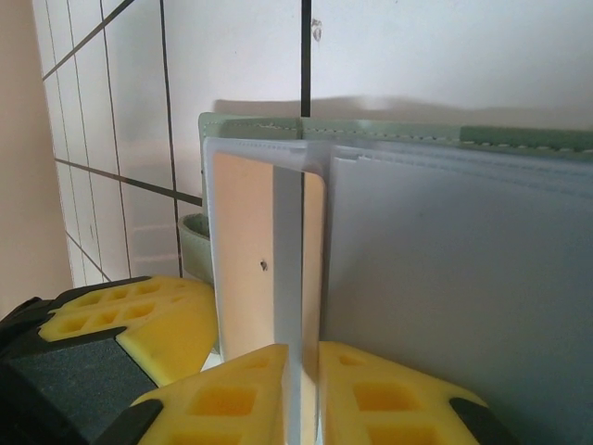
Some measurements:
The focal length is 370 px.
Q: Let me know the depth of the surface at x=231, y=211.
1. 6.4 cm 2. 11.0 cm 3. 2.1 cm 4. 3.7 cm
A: 2. 11.0 cm
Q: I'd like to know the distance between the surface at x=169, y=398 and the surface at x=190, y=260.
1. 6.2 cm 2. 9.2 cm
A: 2. 9.2 cm
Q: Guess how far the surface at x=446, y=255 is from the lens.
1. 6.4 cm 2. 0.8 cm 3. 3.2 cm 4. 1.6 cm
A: 1. 6.4 cm
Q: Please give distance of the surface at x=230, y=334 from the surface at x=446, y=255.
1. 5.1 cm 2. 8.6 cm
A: 2. 8.6 cm
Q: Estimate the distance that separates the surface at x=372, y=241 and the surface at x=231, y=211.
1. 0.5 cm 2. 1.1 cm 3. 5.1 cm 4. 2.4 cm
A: 3. 5.1 cm
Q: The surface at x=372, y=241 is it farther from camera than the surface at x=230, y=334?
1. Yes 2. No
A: 2. No
